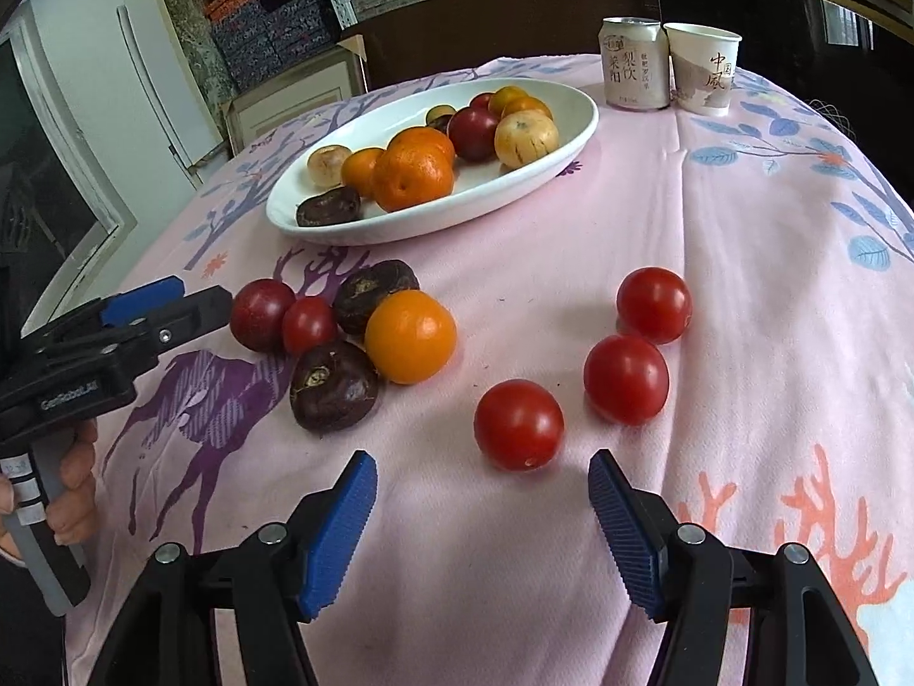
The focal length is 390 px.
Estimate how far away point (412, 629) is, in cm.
10.3
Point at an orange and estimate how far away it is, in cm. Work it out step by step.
Location: (409, 332)
Edge pixels: (377, 368), (441, 305)
Apparent size = sqrt((441 - 377)^2 + (368 - 305)^2) = 90 px
Real size ≈ 3.5 cm
Depth = focal length * real size / apparent size = 390 * 3.5 / 90 = 15.2 cm
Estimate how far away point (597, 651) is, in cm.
8.8
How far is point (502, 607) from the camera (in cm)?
10.3
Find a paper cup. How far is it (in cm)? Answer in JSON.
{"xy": [697, 66], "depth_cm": 22.6}
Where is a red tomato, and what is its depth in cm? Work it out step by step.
Location: (518, 421)
Edge pixels: (519, 379), (519, 470)
Apparent size = 470 - 379 = 91 px
Real size ≈ 2.9 cm
Depth = focal length * real size / apparent size = 390 * 2.9 / 91 = 12.4 cm
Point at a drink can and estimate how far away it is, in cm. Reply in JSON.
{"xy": [634, 44], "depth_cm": 23.4}
